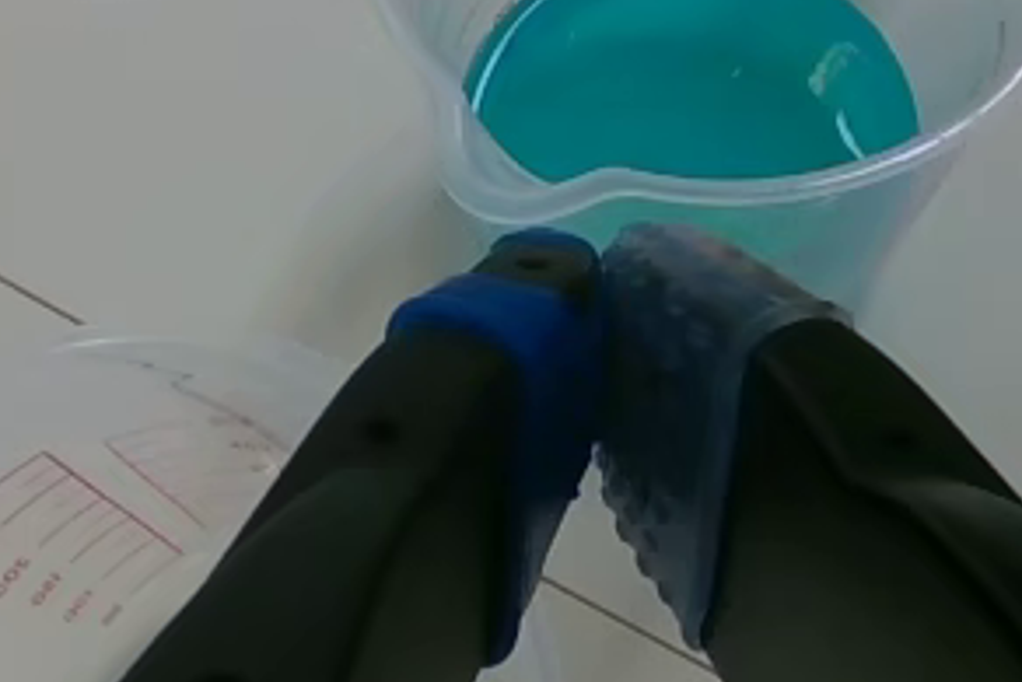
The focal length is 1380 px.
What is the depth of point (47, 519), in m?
0.251
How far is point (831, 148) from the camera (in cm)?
24.3
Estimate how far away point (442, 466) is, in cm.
9.2
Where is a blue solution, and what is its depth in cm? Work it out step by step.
Pixel: (659, 57)
Opposite edges: (470, 65), (893, 58)
Size in pixels = √((893 − 470)² + (65 − 58)²) = 423 px
Actual size ≈ 7.5 cm
Depth = focal length × actual size / size in pixels = 1380 × 7.5 / 423 = 24.5 cm
